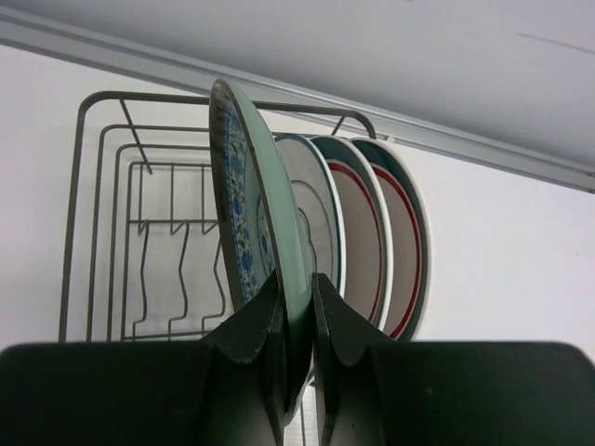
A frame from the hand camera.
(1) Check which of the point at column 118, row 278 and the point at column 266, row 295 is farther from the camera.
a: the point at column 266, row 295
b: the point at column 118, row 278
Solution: b: the point at column 118, row 278
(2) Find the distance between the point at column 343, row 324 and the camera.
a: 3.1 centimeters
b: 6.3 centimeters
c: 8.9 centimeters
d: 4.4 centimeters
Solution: c: 8.9 centimeters
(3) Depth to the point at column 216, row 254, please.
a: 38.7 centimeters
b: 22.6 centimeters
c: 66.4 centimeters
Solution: a: 38.7 centimeters
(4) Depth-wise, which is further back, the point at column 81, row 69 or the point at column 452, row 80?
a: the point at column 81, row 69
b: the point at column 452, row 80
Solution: b: the point at column 452, row 80
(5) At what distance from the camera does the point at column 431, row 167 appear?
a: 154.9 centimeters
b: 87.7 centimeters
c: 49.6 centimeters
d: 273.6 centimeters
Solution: c: 49.6 centimeters
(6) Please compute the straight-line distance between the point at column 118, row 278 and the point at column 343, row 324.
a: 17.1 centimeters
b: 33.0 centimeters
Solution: b: 33.0 centimeters
